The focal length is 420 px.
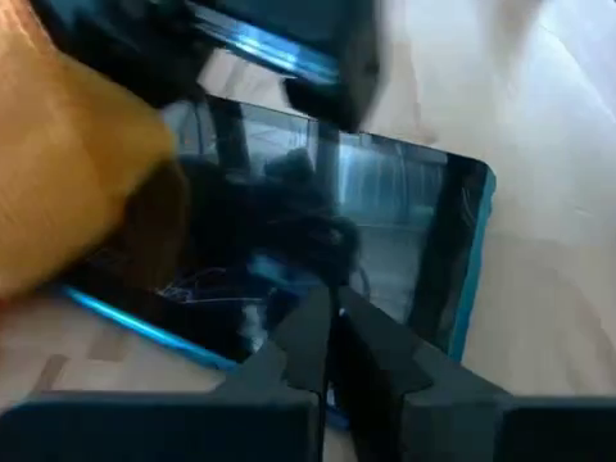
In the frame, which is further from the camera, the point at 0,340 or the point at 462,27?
the point at 462,27

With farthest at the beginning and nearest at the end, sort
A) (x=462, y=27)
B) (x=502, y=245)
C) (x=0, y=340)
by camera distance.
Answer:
(x=462, y=27) → (x=502, y=245) → (x=0, y=340)

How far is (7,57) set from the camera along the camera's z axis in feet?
0.34

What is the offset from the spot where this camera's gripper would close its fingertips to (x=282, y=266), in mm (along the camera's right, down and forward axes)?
(-13, -9, 24)

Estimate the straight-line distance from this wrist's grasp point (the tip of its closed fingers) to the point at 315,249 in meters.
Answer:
0.03

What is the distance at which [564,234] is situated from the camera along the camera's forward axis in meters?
0.14

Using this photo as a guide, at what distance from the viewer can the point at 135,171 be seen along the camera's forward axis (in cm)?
13.2

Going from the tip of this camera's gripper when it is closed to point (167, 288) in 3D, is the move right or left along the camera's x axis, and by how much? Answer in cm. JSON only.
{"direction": "left", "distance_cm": 4.9}

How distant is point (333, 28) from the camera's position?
3.72 inches

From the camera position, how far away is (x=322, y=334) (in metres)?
0.08

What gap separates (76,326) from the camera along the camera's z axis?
114 mm

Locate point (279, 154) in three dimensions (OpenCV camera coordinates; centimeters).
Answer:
(-1.2, -3.0, 16.5)

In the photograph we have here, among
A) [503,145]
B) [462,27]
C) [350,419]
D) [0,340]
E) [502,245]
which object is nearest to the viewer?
[350,419]

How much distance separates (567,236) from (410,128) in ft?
0.24

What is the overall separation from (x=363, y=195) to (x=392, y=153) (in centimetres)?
2.7

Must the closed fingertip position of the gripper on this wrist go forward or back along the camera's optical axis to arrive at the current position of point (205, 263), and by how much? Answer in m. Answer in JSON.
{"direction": "forward", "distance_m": 0.023}

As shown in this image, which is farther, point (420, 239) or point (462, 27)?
point (462, 27)

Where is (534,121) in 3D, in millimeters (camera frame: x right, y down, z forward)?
(98, -47, 183)

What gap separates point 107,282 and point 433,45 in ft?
0.67

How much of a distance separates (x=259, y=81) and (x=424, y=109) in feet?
0.26

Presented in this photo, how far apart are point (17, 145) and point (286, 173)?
8.6 centimetres

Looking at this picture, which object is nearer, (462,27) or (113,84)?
(113,84)

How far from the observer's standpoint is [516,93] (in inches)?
7.85

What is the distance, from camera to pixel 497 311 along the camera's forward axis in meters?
0.12

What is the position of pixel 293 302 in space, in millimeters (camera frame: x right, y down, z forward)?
(-5, 22, 126)

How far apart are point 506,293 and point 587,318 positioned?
0.84 inches

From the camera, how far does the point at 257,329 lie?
4.68 inches
